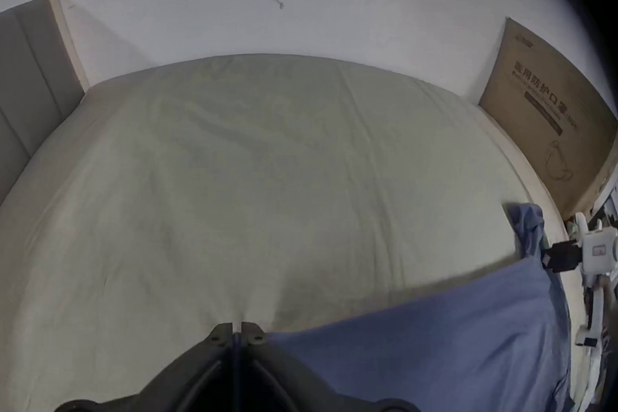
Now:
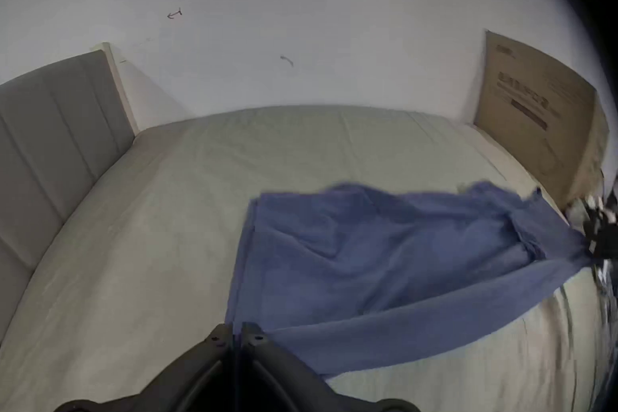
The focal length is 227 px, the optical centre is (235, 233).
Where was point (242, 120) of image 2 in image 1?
[214, 70]
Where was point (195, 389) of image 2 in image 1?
on the gripper
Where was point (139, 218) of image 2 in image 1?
[64, 213]
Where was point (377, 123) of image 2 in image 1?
[384, 87]
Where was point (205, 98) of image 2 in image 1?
[169, 44]
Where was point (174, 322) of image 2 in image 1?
out of view
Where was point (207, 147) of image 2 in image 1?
[165, 103]
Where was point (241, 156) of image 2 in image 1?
[210, 114]
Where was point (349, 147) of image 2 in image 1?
[358, 112]
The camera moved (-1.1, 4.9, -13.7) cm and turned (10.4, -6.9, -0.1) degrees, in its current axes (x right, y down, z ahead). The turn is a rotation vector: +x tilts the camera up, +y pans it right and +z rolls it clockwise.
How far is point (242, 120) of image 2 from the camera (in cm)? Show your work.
Match in image 1: (214, 70)
Lens distortion: too large to triangulate
Depth by eye: about 67.5 cm
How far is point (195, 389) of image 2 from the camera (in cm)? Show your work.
Match in image 1: it moves with the camera, so can't triangulate
Depth by eye: about 6.2 cm
